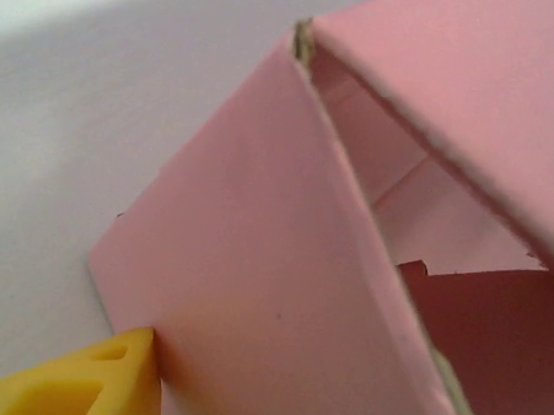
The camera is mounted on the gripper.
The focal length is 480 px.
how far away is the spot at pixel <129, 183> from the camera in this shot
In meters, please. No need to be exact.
0.14 m

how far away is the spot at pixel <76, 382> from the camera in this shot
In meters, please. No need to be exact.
0.07 m

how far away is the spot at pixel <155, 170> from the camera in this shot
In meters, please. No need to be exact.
0.14 m

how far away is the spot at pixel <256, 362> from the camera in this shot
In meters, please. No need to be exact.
0.07 m

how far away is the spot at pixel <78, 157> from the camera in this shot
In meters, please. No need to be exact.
0.13 m

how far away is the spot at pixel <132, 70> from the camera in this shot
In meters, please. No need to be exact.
0.15 m

